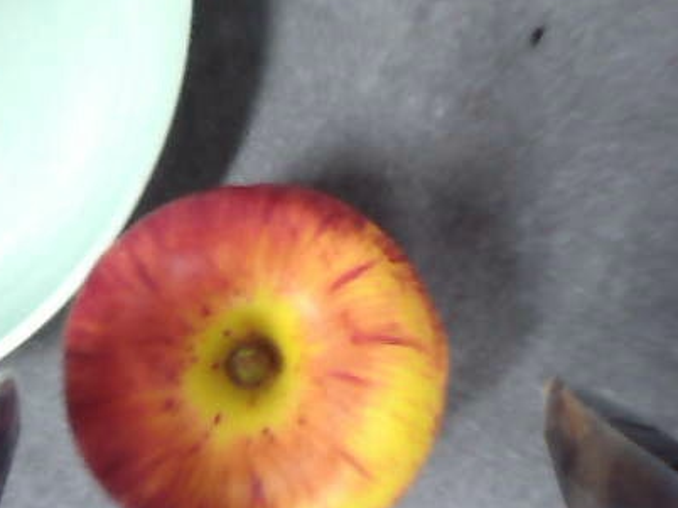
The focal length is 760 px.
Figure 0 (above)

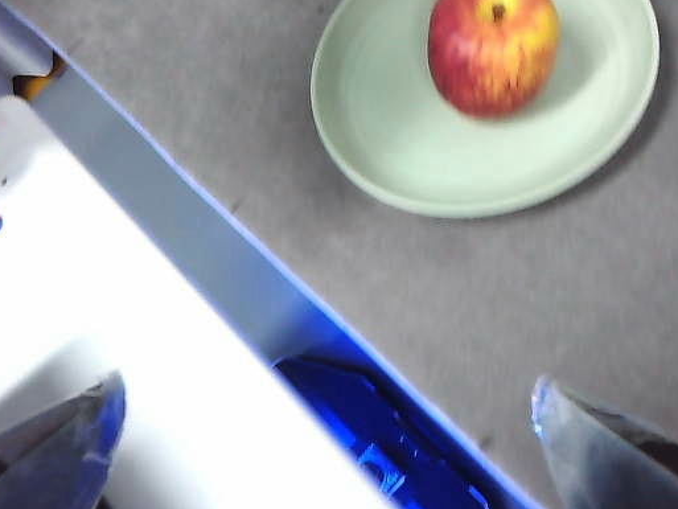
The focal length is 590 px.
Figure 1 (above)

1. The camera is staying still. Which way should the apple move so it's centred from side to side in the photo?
Left.
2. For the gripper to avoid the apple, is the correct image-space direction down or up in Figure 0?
Down.
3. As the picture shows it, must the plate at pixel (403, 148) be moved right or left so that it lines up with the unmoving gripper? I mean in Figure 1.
Left.
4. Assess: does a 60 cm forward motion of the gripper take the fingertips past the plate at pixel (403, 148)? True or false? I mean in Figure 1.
True.
